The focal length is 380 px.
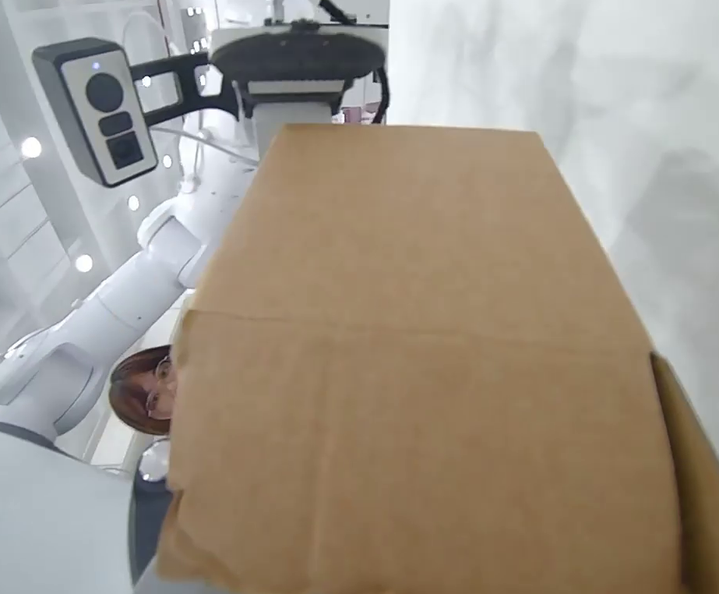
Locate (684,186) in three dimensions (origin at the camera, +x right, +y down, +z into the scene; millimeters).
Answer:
(105, -35, 112)

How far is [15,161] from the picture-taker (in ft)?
13.327

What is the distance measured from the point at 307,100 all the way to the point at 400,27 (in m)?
0.361

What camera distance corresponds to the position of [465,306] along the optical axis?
63 mm

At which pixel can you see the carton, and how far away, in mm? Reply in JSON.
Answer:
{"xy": [417, 378], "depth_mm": 56}

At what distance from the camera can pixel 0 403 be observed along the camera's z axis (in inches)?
17.49

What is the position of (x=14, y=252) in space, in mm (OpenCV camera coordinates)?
(-4094, -517, 4142)

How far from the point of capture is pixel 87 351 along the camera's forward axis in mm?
476

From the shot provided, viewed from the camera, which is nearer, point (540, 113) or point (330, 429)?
point (330, 429)

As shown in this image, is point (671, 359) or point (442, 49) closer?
point (671, 359)

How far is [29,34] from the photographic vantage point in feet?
12.728

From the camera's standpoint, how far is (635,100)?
12.5 centimetres

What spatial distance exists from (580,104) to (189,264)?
17.31 inches

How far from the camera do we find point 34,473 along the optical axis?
0.360 metres

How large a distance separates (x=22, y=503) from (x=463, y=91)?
1.747ft

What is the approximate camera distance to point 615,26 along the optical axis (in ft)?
0.413

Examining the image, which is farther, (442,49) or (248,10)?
(442,49)

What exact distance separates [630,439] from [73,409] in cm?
62.2
